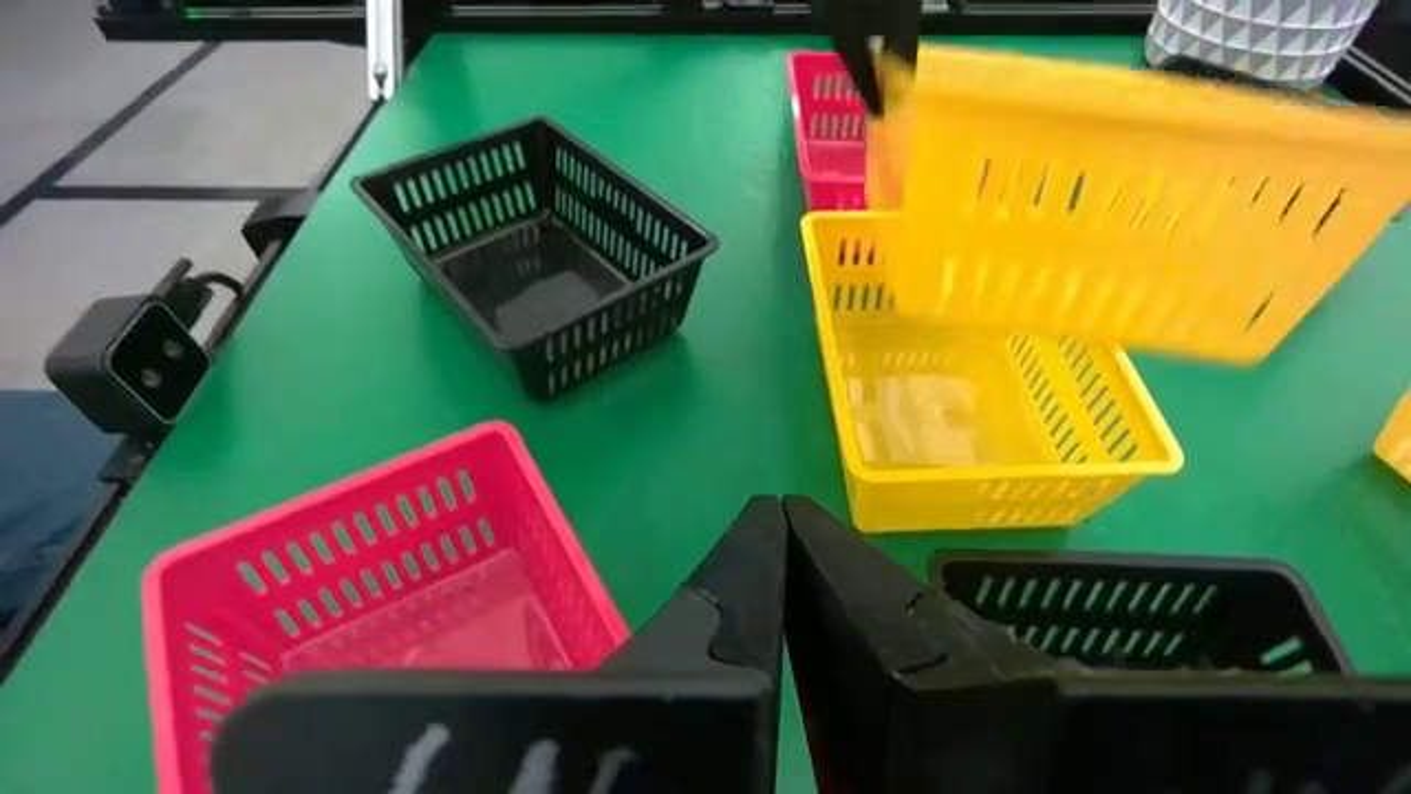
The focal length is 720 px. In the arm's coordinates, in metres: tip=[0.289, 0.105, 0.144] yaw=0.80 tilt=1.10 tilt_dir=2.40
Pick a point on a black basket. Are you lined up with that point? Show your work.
Black basket: at (556, 250)
Where the gripper would land if lowered vertically: (775, 785)
Offset right in the image ≈ -0.103 m
Offset up in the image ≈ 0.265 m
Image right, in the arm's axes = (cos(yaw), sin(yaw)) = (cos(0.80), sin(0.80)) = (0.697, 0.717)
Image up, in the arm's axes = (-sin(yaw), cos(yaw)) = (-0.717, 0.697)
Move = offset right × image right + offset up × image up = -0.103 × (0.697, 0.717) + 0.265 × (-0.717, 0.697) = (-0.262, 0.111) m
Target = tip + move = (0.289, 0.105) + (-0.262, 0.111) = (0.027, 0.216) m
Length of the move = √((-0.262)² + 0.111²) = 0.285 m
Lined up (within 0.02 m)? 0.285 ≥ 0.02, so no
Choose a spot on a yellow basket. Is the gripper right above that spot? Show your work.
Yellow basket: at (1002, 428)
Where the gripper would land if lowered vertically: (775, 785)
Offset right in the image ≈ 0.105 m
Offset up in the image ≈ 0.136 m
Image right, in the arm's axes = (cos(yaw), sin(yaw)) = (cos(0.80), sin(0.80)) = (0.697, 0.717)
Image up, in the arm's axes = (-sin(yaw), cos(yaw)) = (-0.717, 0.697)
Move = offset right × image right + offset up × image up = 0.105 × (0.697, 0.717) + 0.136 × (-0.717, 0.697) = (-0.024, 0.170) m
Target = tip + move = (0.289, 0.105) + (-0.024, 0.170) = (0.265, 0.275) m
Length of the move = √((-0.024)² + 0.170²) = 0.172 m
Lined up (within 0.02 m)? 0.172 ≥ 0.02, so no
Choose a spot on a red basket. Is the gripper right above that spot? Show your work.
Red basket: at (830, 113)
Where the gripper would land if lowered vertically: (775, 785)
Offset right in the image ≈ 0.059 m
Offset up in the image ≈ 0.382 m
Image right, in the arm's axes = (cos(yaw), sin(yaw)) = (cos(0.80), sin(0.80)) = (0.697, 0.717)
Image up, in the arm's axes = (-sin(yaw), cos(yaw)) = (-0.717, 0.697)
Move = offset right × image right + offset up × image up = 0.059 × (0.697, 0.717) + 0.382 × (-0.717, 0.697) = (-0.233, 0.309) m
Target = tip + move = (0.289, 0.105) + (-0.233, 0.309) = (0.056, 0.414) m
Length of the move = √((-0.233)² + 0.309²) = 0.387 m
Lined up (within 0.02 m)? 0.387 ≥ 0.02, so no
